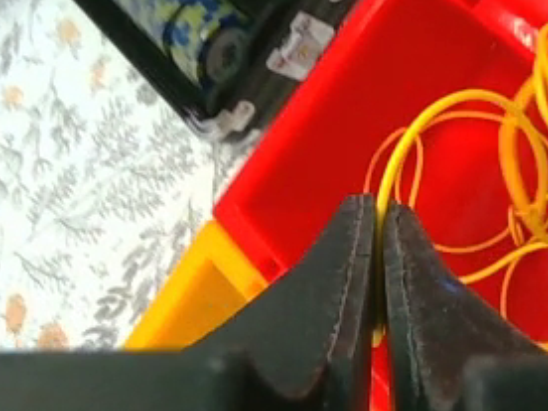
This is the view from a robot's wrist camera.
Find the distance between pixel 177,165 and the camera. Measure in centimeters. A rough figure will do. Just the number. 41
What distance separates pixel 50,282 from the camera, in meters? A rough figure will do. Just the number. 0.46
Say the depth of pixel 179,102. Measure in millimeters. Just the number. 363
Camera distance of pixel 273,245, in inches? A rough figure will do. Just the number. 11
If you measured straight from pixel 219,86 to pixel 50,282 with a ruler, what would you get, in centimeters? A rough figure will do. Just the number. 18
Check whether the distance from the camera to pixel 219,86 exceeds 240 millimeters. yes
